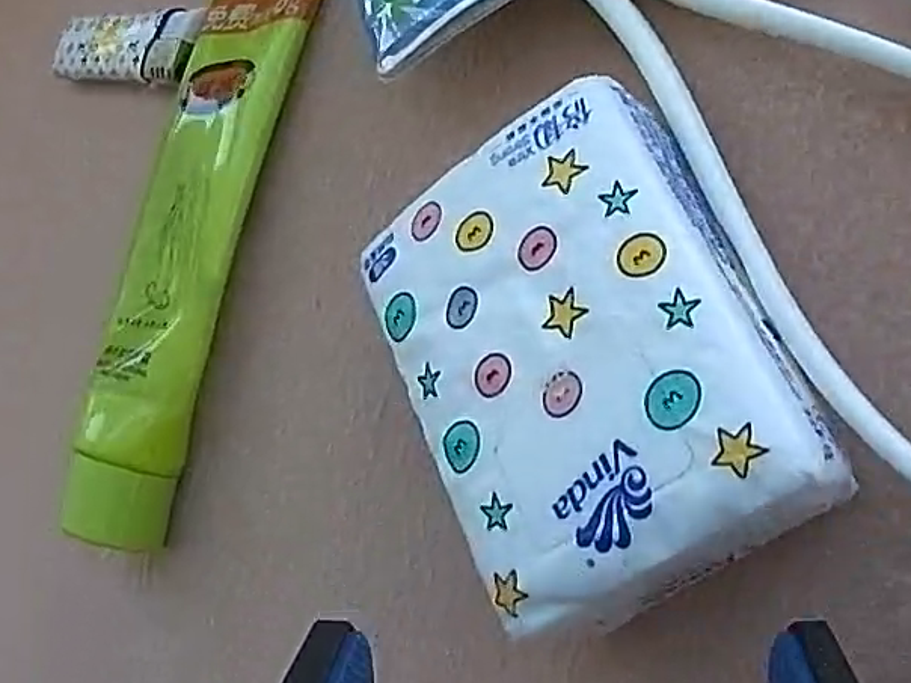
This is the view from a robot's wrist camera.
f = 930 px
[request] Please work out how wide the tissue pack is. Report lengths in inches. Return JSON.
[reply] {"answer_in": 2.1}
